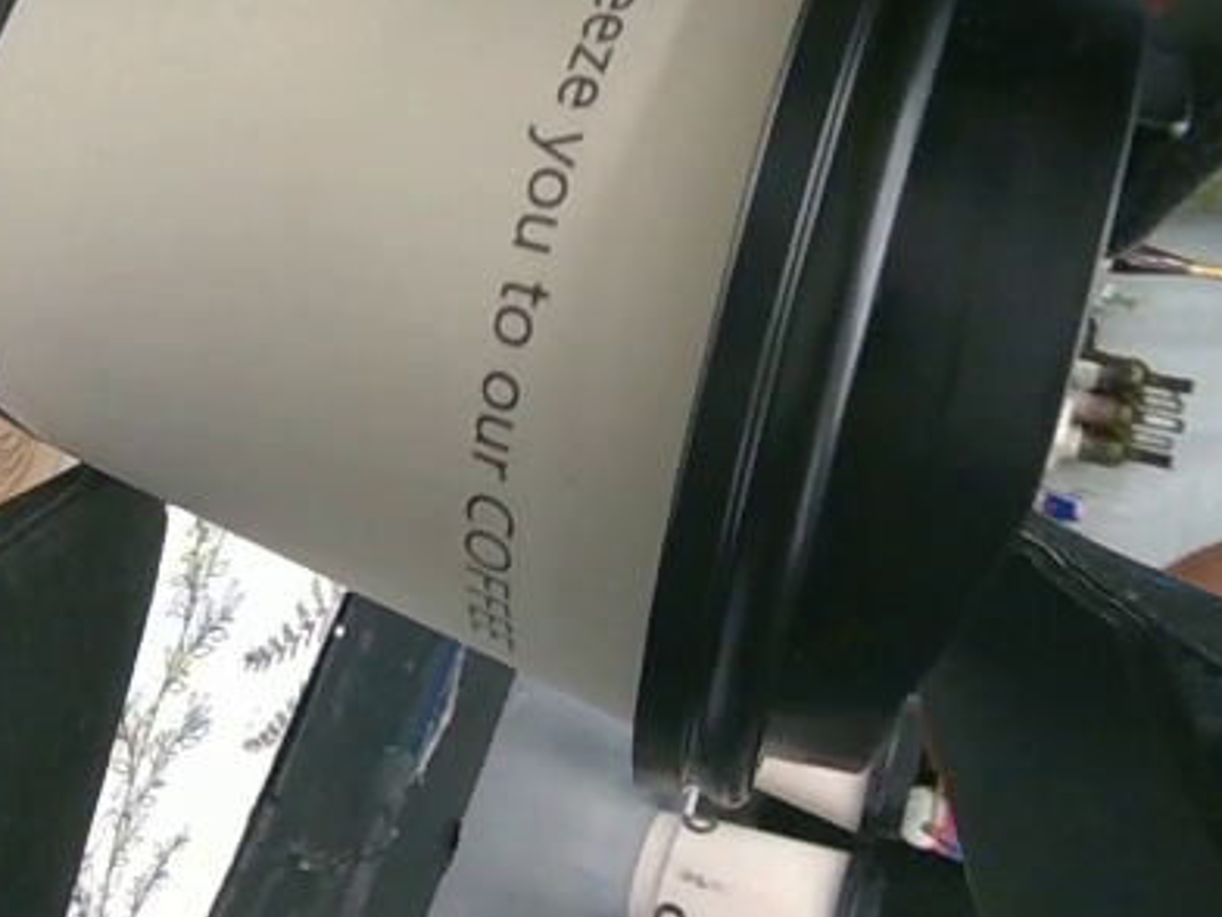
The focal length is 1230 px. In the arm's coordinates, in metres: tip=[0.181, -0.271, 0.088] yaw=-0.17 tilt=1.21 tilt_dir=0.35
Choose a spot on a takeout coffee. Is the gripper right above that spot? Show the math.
Takeout coffee: pixel (437, 223)
Where the gripper would land: (58, 373)
Offset right in the image ~ -0.046 m (as if seen from straight overhead; perspective puts the point's pixel right of the landing spot)
Offset up in the image ~ 0.048 m
Image right, in the arm's axes = (cos(yaw), sin(yaw)) = (cos(-0.17), sin(-0.17)) = (0.986, -0.169)
Image up, in the arm's axes = (-sin(yaw), cos(yaw)) = (0.169, 0.986)
Move = offset right * image right + offset up * image up = -0.046 * (0.986, -0.169) + 0.048 * (0.169, 0.986) = (-0.037, 0.055) m
New position = tip + move = (0.181, -0.271) + (-0.037, 0.055) = (0.144, -0.216) m
Distance to move = sqrt((-0.037)**2 + 0.055**2) = 0.066 m
Lined up (within 0.02 m)? 0.066 >= 0.02, so no
